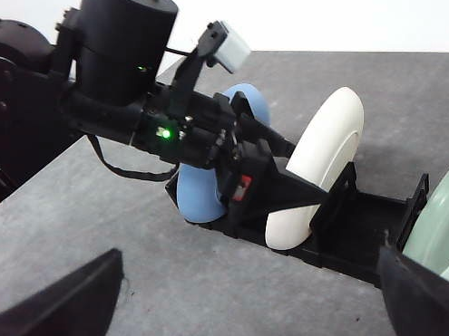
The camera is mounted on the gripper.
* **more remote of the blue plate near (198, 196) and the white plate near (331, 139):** the blue plate
